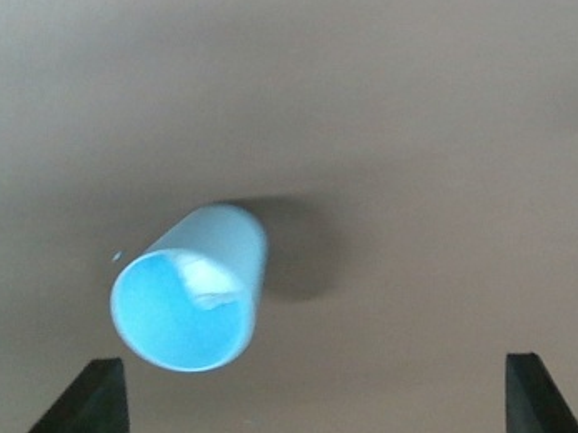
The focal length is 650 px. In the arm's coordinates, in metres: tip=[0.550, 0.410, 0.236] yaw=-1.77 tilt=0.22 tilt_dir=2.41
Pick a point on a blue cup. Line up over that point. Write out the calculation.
Blue cup: pixel (185, 297)
Going straight down, the gripper lands at: (385, 109)
Error right in the image ≈ -0.114 m
Error up in the image ≈ -0.103 m
Image right, in the arm's axes = (cos(yaw), sin(yaw)) = (cos(-1.77), sin(-1.77)) = (-0.198, -0.980)
Image up, in the arm's axes = (-sin(yaw), cos(yaw)) = (0.980, -0.198)
Move = error right × image right + error up × image up = -0.114 × (-0.198, -0.980) + (-0.103) × (0.980, -0.198) = (-0.078, 0.132) m
Goal = tip + move = (0.550, 0.410) + (-0.078, 0.132) = (0.472, 0.542) m
Length of the move = √((-0.078)² + 0.132²) = 0.153 m
Lined up already (within 0.02 m)? 0.153 ≥ 0.02, so no
